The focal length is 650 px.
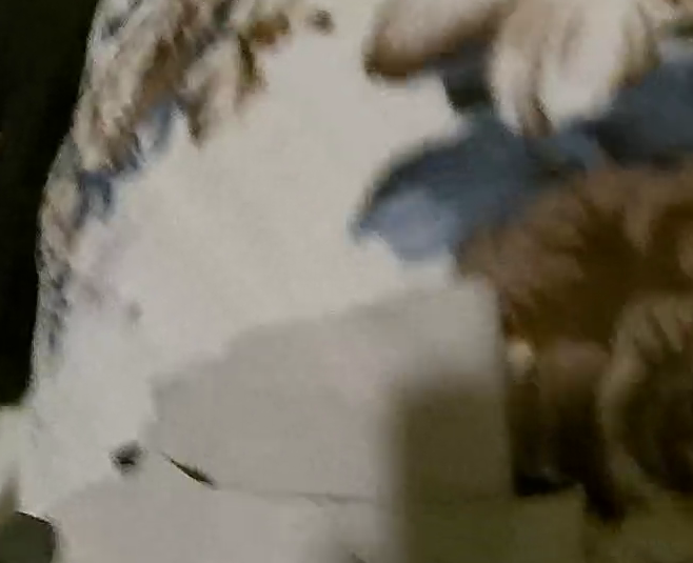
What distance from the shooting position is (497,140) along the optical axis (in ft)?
0.490

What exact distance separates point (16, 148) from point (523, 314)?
0.329 metres

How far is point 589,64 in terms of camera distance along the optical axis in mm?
139

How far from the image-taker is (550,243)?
0.133m

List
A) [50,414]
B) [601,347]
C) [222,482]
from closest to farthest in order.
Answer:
[601,347], [222,482], [50,414]

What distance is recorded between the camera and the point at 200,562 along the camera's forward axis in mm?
173

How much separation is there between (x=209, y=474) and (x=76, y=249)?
0.149m

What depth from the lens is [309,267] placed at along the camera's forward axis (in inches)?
6.90

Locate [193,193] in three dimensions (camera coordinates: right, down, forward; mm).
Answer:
(-54, -32, 224)

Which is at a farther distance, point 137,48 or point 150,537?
point 137,48

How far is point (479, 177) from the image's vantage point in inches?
5.90

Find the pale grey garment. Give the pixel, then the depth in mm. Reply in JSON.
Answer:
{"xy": [319, 411], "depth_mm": 157}

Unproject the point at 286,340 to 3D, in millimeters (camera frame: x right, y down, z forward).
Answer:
(-16, 15, 172)

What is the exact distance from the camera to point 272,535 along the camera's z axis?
0.517ft

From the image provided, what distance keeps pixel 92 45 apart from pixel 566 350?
33.9cm

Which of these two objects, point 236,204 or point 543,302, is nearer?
point 543,302

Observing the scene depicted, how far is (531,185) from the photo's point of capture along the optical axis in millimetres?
140

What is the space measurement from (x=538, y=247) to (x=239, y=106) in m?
0.129
